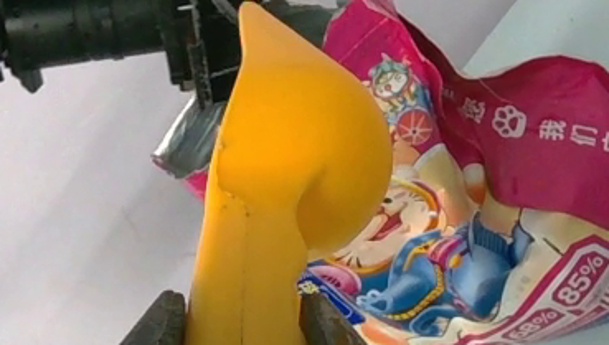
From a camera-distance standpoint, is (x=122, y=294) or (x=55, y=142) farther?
(x=122, y=294)

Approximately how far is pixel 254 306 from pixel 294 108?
0.066m

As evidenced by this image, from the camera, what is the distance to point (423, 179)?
0.421m

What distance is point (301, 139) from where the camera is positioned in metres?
0.172

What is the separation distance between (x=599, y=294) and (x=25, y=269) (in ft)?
2.237

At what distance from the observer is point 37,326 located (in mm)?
901

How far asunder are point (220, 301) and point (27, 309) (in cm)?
85.7

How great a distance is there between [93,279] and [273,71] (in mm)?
790

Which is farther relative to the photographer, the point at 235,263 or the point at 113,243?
the point at 113,243

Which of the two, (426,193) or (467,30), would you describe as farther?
(467,30)

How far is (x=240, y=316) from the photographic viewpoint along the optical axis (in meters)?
0.119

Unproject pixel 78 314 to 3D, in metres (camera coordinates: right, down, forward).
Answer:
(-0.301, 0.188, 0.913)

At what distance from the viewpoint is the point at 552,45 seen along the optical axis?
80.4 cm

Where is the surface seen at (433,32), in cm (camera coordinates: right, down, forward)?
(16.5, -18.1, 95.5)

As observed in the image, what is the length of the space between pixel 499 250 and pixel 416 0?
55.1 cm

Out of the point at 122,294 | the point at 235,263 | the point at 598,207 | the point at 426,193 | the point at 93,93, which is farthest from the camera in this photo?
the point at 122,294

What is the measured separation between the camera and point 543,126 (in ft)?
1.583

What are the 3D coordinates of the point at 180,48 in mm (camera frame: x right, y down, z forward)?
(-84, -83, 480)

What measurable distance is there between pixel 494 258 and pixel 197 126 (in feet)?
0.768

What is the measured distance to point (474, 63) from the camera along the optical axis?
3.004 feet

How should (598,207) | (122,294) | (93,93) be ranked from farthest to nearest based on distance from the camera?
1. (122,294)
2. (93,93)
3. (598,207)

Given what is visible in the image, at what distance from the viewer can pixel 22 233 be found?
2.831 feet

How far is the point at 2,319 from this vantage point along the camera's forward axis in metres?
0.885
